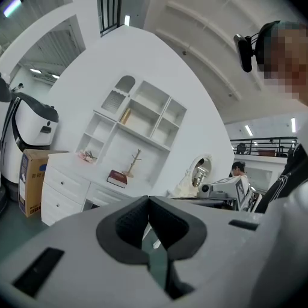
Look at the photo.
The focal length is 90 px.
(1) Check whether pixel <68, 124> lies at a greater depth than pixel <191, 166>.
Solution: No
(2) Between pixel <185, 171> and pixel <219, 139>, which is further from where the shot was taken?
Solution: Pixel <219, 139>
(3) farther from camera: pixel <104, 109> than pixel <153, 104>?
Solution: No
(4) What's the distance to pixel <136, 162> from the camera position? (Unit: metres)
Solution: 1.18 metres
